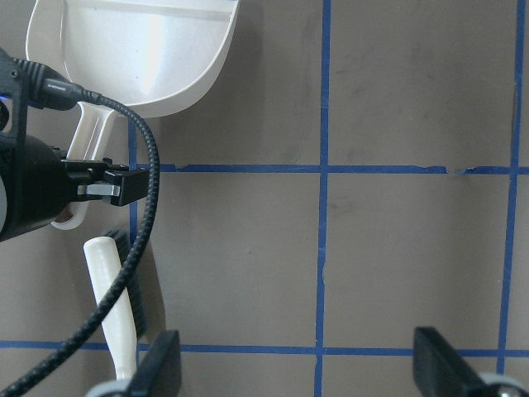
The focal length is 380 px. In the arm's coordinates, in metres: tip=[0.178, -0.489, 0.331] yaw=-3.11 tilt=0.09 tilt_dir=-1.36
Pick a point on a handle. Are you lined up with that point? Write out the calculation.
Handle: pixel (102, 255)
Where the gripper would land: (282, 240)
Gap right in the picture ≈ -0.208 m
Gap up in the picture ≈ -0.006 m
Picture right, in the arm's axes = (cos(yaw), sin(yaw)) = (cos(-3.11), sin(-3.11)) = (-1.000, -0.032)
Picture up, in the arm's axes = (-sin(yaw), cos(yaw)) = (0.032, -1.000)
Move = gap right · picture right + gap up · picture up = -0.208 · (-1.000, -0.032) + (-0.006) · (0.032, -1.000) = (0.208, 0.013) m
Target = tip + move = (0.178, -0.489) + (0.208, 0.013) = (0.386, -0.476) m
Length of the move = √(0.208² + 0.013²) = 0.208 m
Lined up (within 0.02 m)? 0.208 ≥ 0.02, so no
